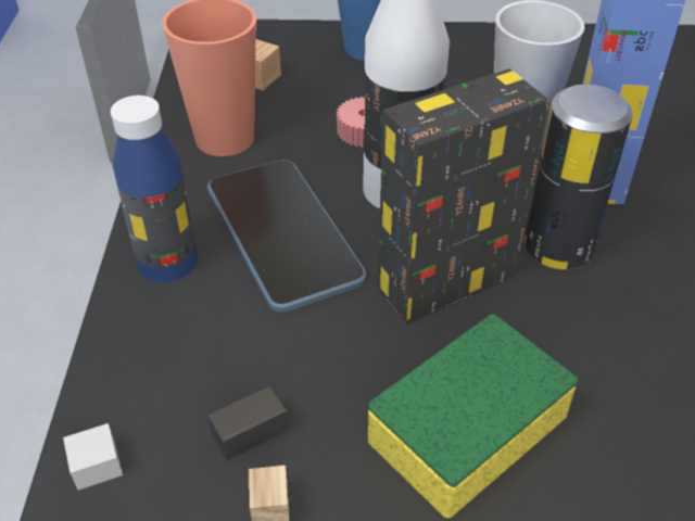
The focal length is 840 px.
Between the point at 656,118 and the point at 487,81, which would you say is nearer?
the point at 487,81

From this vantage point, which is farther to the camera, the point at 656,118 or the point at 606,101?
the point at 656,118

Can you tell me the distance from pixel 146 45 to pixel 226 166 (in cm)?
186.1

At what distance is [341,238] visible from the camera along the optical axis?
641mm

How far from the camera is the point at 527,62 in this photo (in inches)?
25.90

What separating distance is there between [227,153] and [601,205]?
0.319m

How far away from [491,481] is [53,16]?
2425 millimetres

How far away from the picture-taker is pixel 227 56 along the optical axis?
2.137 feet

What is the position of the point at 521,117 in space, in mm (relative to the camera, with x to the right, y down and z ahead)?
(106, -87, 508)

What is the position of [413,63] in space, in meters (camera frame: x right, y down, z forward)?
(0.045, -0.136, 0.577)

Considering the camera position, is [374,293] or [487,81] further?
[374,293]

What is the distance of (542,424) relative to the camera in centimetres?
50.5

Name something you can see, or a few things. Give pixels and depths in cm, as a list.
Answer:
- block [268,494]: 46.9 cm
- sponge [469,413]: 48.8 cm
- bottle [152,191]: 56.0 cm

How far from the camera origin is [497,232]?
0.574 metres

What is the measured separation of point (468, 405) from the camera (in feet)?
1.613

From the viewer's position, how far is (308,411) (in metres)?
0.538

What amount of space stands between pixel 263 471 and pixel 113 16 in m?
1.693

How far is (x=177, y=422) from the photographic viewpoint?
533mm
